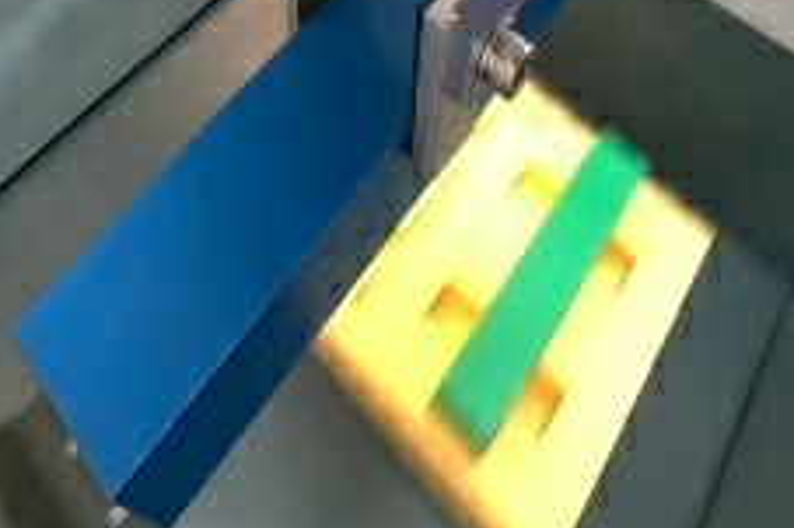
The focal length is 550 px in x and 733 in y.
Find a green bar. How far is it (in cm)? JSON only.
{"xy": [484, 382], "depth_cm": 32.4}
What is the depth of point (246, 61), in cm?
53.2
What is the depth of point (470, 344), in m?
0.334
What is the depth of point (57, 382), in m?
0.110
